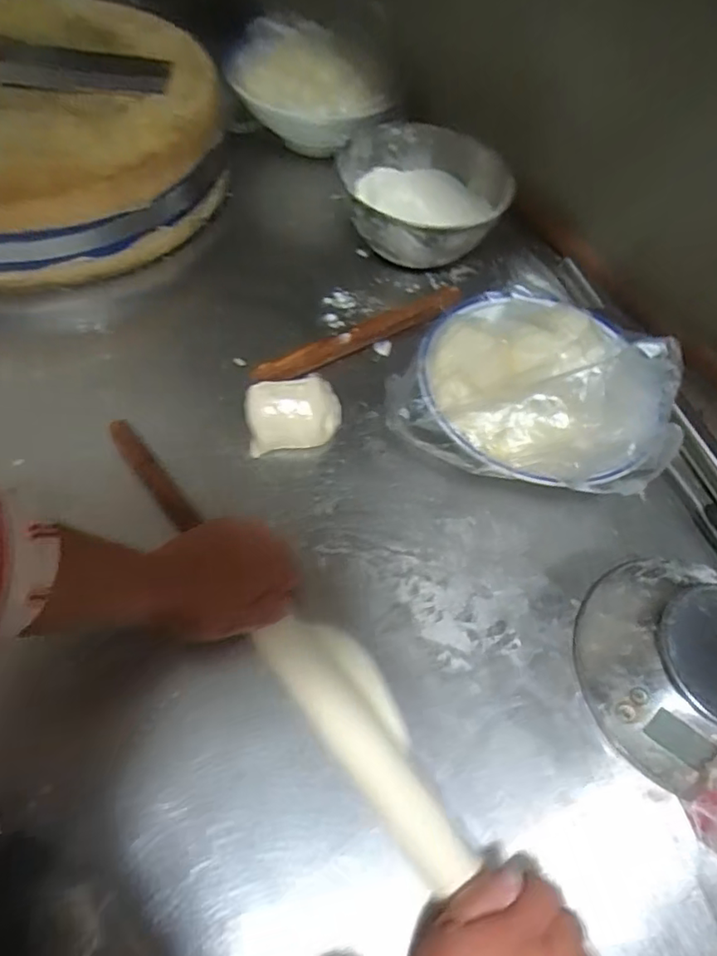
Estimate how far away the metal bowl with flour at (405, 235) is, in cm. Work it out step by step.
Opposite edges: (341, 181), (516, 183)
True size ≈ 21.3 cm
Size in the image = √((516 - 341)² + (183 - 181)²) = 175 px
Focal length ≈ 580 px
Depth = focal length · true size / size in the image = 580 · 21.3 / 175 = 70.6 cm
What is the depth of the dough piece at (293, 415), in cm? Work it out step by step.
Opposite edges: (246, 421), (341, 407)
True size ≈ 9.6 cm
Size in the image = √((341 - 246)² + (421 - 407)²) = 96 px
Depth = focal length · true size / size in the image = 580 · 9.6 / 96 = 58.0 cm
